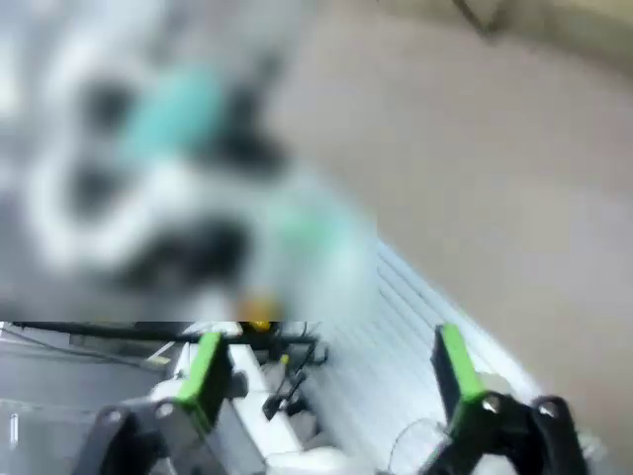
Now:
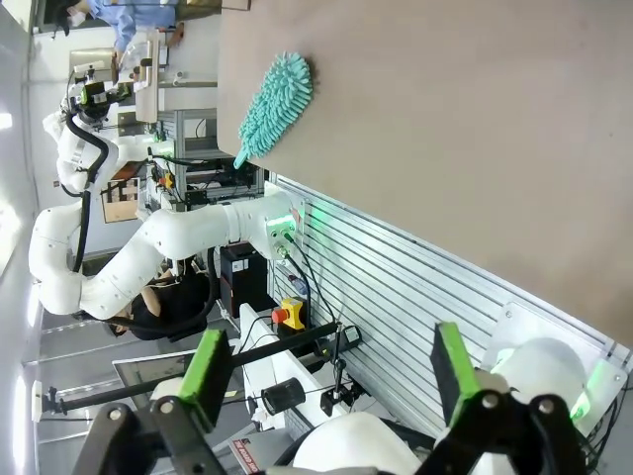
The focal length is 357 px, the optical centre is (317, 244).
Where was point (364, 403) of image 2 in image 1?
[305, 420]
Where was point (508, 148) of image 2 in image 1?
[562, 251]
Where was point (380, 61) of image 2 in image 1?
[476, 126]
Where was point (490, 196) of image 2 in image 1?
[530, 283]
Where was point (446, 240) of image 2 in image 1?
[473, 305]
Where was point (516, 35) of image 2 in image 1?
[606, 164]
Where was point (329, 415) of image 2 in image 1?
[268, 419]
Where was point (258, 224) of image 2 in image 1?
[270, 213]
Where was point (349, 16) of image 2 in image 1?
[462, 72]
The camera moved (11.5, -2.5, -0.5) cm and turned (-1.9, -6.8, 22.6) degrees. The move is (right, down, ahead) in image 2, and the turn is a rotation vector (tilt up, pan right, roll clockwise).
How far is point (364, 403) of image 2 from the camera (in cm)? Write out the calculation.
Same point in image 1: (305, 420)
Lens distortion: too large to triangulate
Estimated depth ~ 83.6 cm
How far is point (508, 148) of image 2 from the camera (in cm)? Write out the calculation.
Same point in image 1: (562, 251)
Lens distortion: too large to triangulate
Estimated depth ~ 33.1 cm
